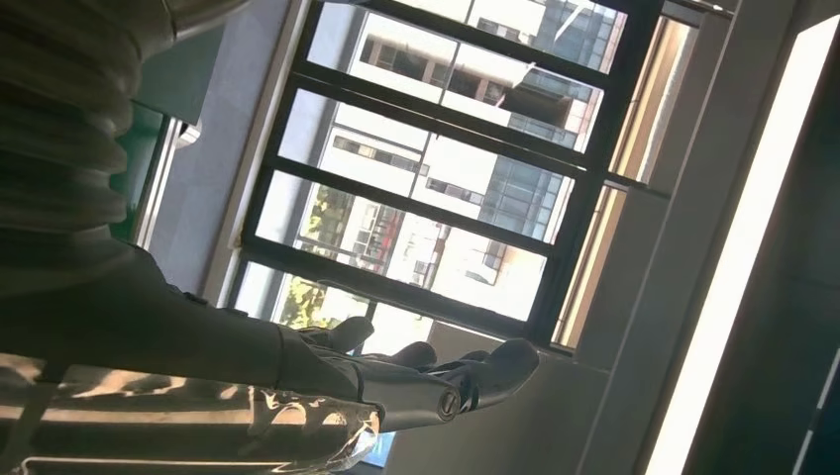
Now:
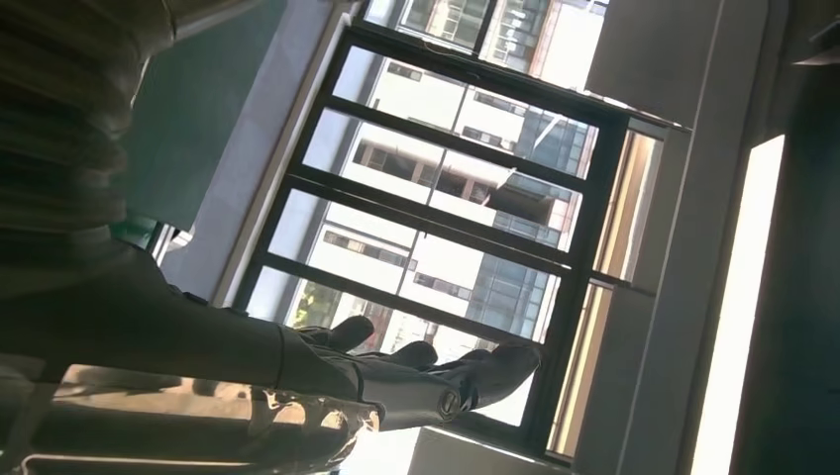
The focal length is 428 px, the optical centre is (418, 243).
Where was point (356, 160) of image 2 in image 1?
[363, 59]
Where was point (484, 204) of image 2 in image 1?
[499, 105]
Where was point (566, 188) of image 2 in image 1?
[586, 84]
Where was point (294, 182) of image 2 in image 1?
[300, 81]
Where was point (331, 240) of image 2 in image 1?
[341, 146]
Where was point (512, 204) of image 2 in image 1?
[528, 105]
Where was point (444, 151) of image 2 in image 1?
[457, 46]
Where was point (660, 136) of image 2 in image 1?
[695, 22]
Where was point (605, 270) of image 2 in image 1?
[621, 172]
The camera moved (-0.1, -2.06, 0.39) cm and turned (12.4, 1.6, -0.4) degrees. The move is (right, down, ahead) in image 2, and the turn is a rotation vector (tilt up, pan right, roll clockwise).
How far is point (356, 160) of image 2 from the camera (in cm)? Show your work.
Match in image 1: (363, 59)
Lens distortion: small
Without the rotation = (363, 59) rotated by (-12.4, -1.6, 0.4) degrees = (356, 160)
Parallax in x = 356 − 356 = 0 px, too small to triangulate
Depth ≈ 298.4 cm
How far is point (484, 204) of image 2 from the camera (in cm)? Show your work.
Match in image 1: (499, 105)
Lens distortion: small
Without the rotation = (499, 105) rotated by (-12.4, -1.6, 0.4) degrees = (484, 203)
Parallax in y = 203 − 204 = -1 px, too small to triangulate
Depth ≈ 289.6 cm
